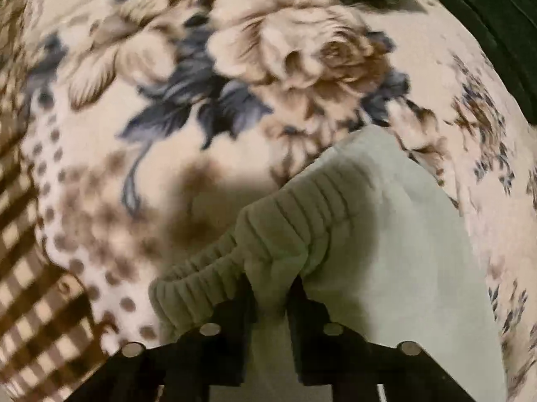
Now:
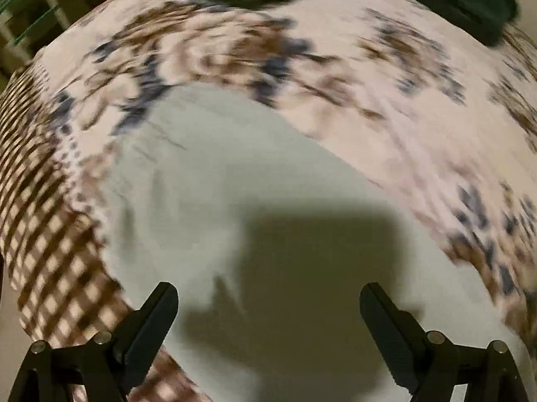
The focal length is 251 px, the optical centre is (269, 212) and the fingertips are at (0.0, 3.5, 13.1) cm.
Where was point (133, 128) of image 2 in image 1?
[162, 140]
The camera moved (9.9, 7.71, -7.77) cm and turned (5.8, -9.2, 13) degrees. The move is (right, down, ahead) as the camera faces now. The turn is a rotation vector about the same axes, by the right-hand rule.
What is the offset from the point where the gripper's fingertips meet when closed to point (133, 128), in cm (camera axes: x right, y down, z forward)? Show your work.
Same point in image 1: (162, 140)
Lens distortion: too large to triangulate
Estimated depth ≈ 24.7 cm
Right of the camera ≈ -15.6 cm
Down from the camera ≈ -9.6 cm
Offset = (right, down, depth) - fingertips = (-15.6, -9.6, 24.7) - (0.0, 3.5, 13.1) = (-15.6, -13.1, 11.6) cm
Between the fingers? no
